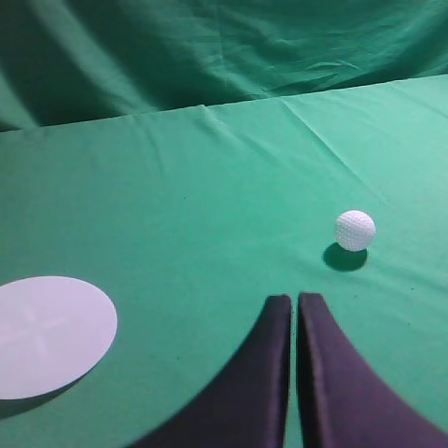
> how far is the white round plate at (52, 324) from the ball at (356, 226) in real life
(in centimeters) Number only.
27.2
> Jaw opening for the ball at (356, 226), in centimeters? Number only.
3.8
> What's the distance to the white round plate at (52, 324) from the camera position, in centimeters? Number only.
36.9
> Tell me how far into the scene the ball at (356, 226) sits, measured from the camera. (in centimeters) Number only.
43.8
